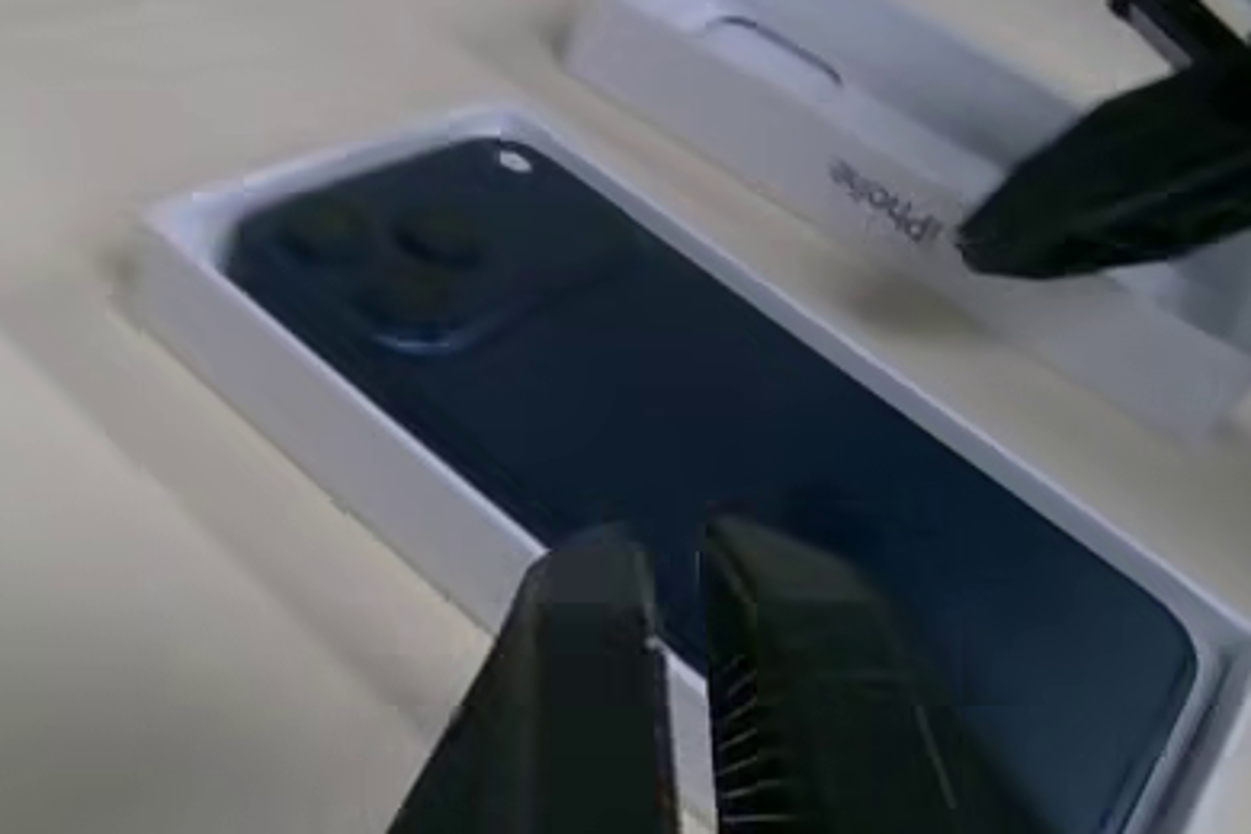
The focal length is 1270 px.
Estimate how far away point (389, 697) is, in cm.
16.7
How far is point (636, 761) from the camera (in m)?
0.065
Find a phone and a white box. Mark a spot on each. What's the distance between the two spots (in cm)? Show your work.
Phone: pixel (505, 328), depth ≈ 20.7 cm
White box: pixel (720, 62), depth ≈ 29.5 cm
Gap in the image plane ≈ 8.5 cm
Depth gap = 29.5 − 20.7 = 8.8 cm
Straight-line distance = √(gap in the image plane² + depth gap²) = √(8.5² + 8.8²) = 12.2 cm
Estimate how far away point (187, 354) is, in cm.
19.8
